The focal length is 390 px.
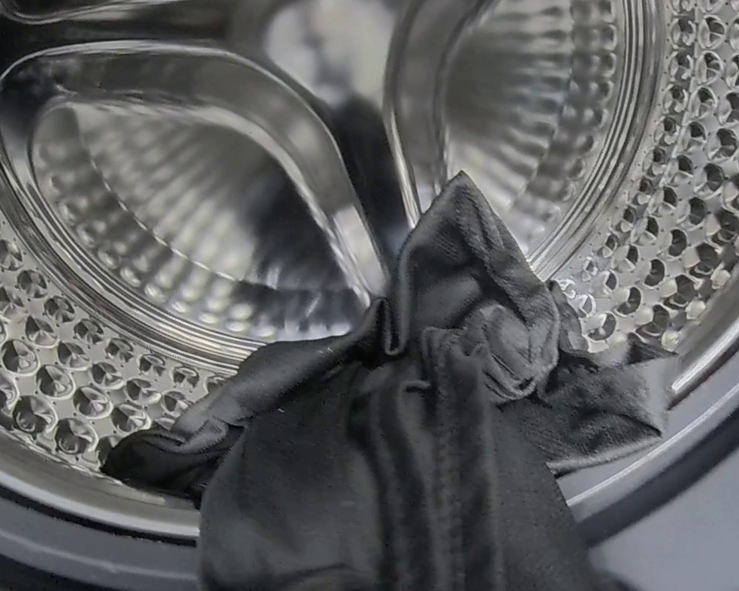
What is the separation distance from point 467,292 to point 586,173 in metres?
0.26

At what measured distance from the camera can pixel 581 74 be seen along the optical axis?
26.2cm

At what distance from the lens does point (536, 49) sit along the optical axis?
25.0 cm

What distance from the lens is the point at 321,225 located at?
292 millimetres

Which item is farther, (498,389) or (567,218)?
(567,218)

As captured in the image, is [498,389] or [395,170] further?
[395,170]

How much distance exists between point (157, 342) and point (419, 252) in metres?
0.26

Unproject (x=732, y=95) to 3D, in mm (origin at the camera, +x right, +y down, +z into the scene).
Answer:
(214, -141, 170)

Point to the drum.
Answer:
[188,144]

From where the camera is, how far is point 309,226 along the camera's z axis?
11.58 inches

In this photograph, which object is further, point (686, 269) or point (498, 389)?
point (686, 269)

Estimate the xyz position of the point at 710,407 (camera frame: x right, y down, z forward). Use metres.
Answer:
(0.108, 0.032, 0.091)

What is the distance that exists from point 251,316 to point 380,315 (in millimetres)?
235

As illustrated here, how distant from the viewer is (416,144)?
26.4 cm

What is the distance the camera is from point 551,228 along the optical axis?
31.1 centimetres

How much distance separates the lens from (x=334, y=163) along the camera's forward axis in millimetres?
268

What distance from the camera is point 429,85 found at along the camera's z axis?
0.25 metres

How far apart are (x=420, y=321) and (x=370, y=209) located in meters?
0.19
